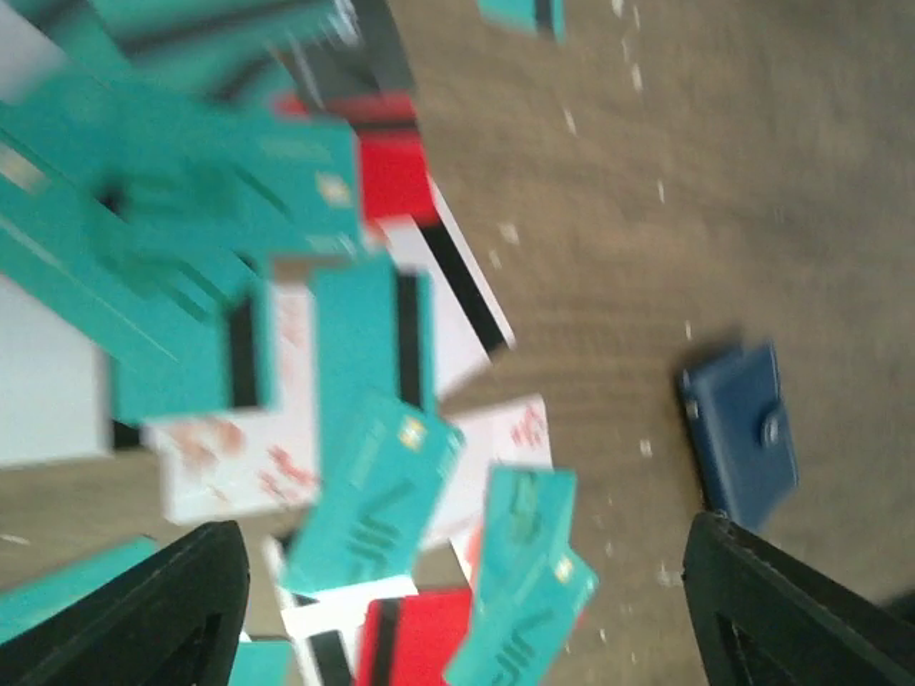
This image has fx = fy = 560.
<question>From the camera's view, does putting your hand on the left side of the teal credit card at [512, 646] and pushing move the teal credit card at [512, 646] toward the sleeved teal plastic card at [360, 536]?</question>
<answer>No.</answer>
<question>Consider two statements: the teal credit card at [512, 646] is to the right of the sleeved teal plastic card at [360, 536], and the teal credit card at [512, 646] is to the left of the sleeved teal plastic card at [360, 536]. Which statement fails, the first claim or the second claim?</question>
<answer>The second claim.</answer>
